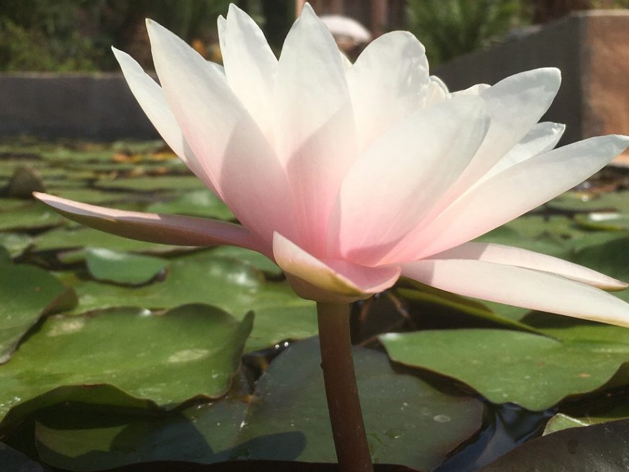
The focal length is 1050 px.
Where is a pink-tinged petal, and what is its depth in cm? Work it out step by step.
Location: (312, 126)
Edge pixels: (306, 4), (316, 253)
Apparent size = √((316 - 306)² + (253 - 4)²) = 249 px
Actual size ≈ 6.8 cm
Distance from the camera = focal length × actual size / apparent size = 1050 × 6.8 / 249 = 28.7 cm
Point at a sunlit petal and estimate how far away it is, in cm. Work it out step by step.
Location: (329, 276)
Edge pixels: (275, 260), (391, 285)
Apparent size = √((391 - 275)² + (285 - 260)²) = 119 px
Actual size ≈ 3.2 cm
Distance from the camera = focal length × actual size / apparent size = 1050 × 3.2 / 119 = 28.2 cm
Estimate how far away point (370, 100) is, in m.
0.290
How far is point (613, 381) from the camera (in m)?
0.304
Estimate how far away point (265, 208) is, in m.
0.288
